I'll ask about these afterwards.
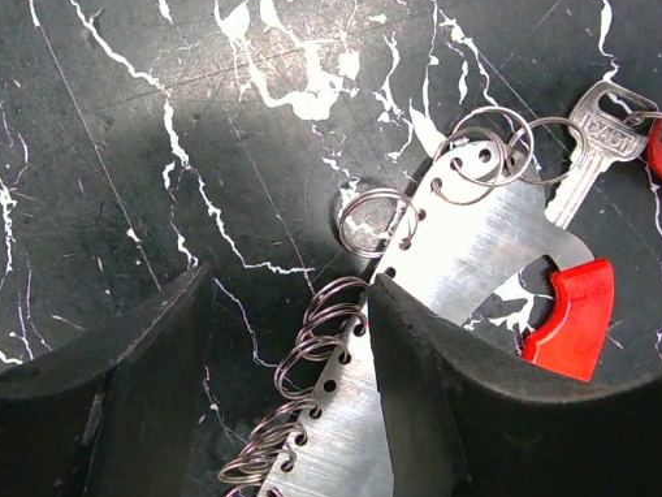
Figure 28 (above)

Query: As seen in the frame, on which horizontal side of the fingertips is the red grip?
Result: right
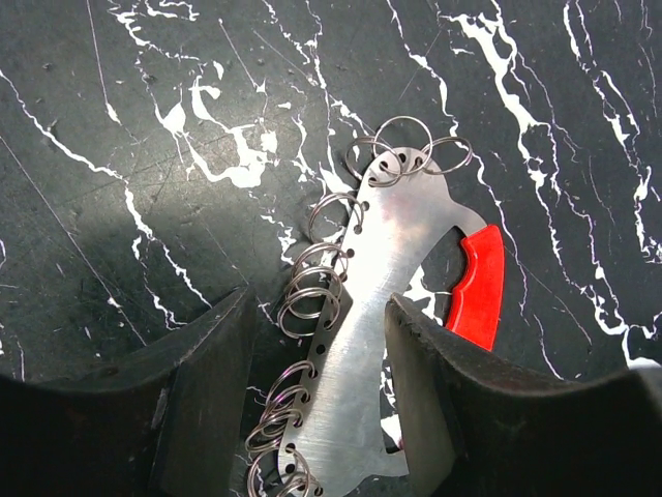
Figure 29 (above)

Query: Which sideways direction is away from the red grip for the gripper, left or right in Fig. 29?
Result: left
